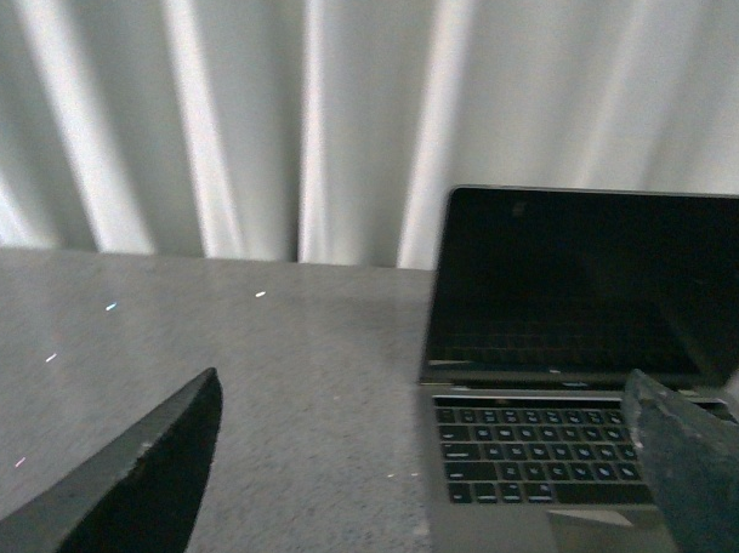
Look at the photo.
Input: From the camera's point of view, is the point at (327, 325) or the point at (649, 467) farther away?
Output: The point at (327, 325), by depth.
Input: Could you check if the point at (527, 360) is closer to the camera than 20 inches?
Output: Yes
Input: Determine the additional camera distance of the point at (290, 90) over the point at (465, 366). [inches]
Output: I'd say 4.8 inches.
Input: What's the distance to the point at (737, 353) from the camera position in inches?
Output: About 17.1 inches.
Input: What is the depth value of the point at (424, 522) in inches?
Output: Estimated at 13.5 inches.
